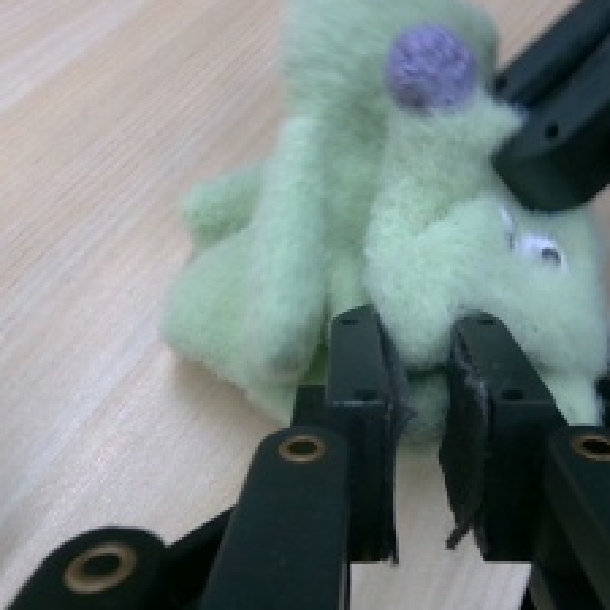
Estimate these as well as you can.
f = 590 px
width across the purple pom-pom at (432,66) (inches): 0.5
